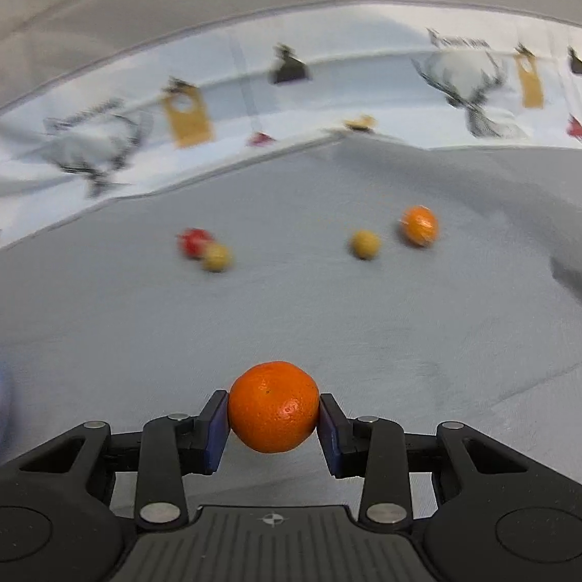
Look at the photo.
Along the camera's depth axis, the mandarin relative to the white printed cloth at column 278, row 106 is closer.
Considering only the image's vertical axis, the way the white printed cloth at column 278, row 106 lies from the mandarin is up.
